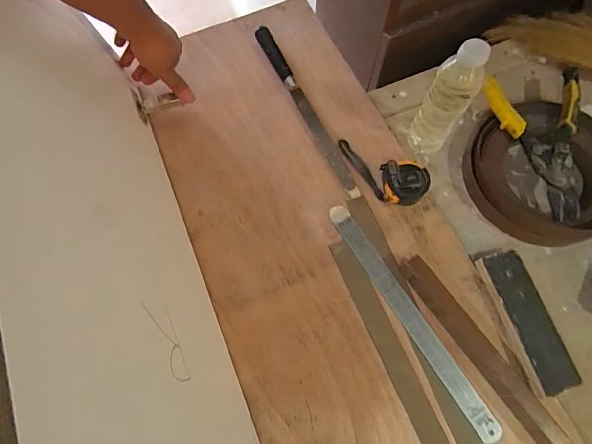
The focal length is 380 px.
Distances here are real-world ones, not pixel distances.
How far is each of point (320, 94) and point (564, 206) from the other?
0.387 m

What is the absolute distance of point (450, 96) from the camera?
18.49 inches

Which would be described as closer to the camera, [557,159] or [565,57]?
[557,159]

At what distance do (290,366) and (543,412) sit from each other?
289mm

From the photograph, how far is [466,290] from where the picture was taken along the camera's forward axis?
1.644 feet

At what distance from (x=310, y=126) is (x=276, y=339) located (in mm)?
317

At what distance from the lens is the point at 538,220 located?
1.673 ft

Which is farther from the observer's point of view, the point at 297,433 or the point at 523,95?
the point at 523,95

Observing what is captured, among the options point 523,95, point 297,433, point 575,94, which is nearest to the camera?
point 297,433

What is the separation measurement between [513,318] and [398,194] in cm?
21.2

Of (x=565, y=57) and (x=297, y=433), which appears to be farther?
(x=565, y=57)

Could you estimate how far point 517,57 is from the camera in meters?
0.636

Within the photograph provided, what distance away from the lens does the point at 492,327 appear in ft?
1.590

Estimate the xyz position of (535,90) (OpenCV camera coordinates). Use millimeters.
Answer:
(386, -212, 613)

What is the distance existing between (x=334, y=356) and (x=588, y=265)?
0.372m

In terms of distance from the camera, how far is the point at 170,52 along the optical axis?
20.28 inches

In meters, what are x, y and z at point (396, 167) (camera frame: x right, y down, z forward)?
(0.139, -0.075, 0.527)

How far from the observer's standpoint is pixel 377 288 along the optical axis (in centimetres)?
50.0

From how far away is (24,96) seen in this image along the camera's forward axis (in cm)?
34.9

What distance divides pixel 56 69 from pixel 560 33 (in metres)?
0.738

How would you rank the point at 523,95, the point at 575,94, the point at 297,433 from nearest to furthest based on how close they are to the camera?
the point at 297,433
the point at 575,94
the point at 523,95

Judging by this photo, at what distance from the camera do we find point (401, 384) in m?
0.464

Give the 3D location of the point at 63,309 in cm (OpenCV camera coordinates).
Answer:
(-18.7, 7.1, 30.6)
